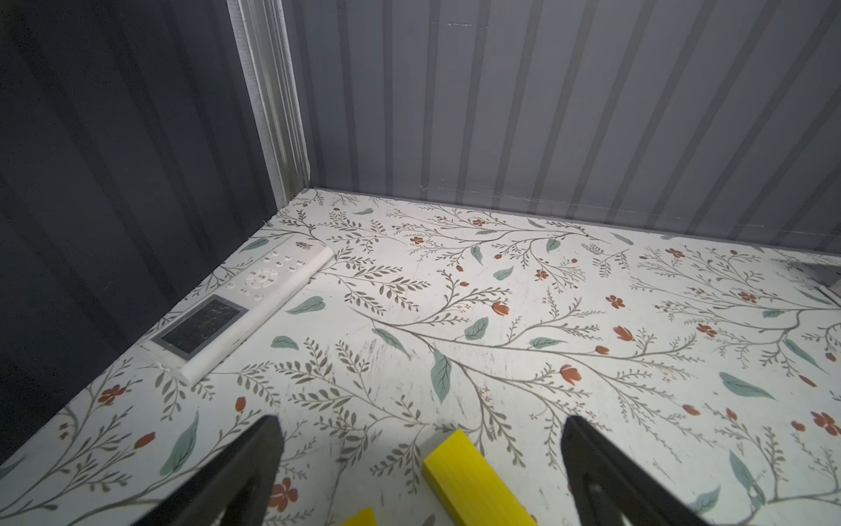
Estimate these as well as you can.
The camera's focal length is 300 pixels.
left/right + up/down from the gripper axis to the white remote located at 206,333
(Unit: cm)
To center the white remote located at 206,333 on the tool axis, the gripper moves 15.5 cm left and 5.1 cm down.
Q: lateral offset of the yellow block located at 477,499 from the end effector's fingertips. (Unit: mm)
To line the gripper up with the yellow block located at 477,499, it needs to move 29 mm right.
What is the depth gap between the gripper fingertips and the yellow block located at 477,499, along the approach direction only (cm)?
The forward offset of the yellow block located at 477,499 from the gripper's fingertips along the gripper's pointing direction is 2.1 cm.
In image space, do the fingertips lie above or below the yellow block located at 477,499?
The fingertips appear above the yellow block located at 477,499 in the picture.
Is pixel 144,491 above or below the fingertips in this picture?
In the picture, pixel 144,491 is below the fingertips.
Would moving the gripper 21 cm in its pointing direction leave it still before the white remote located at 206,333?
no
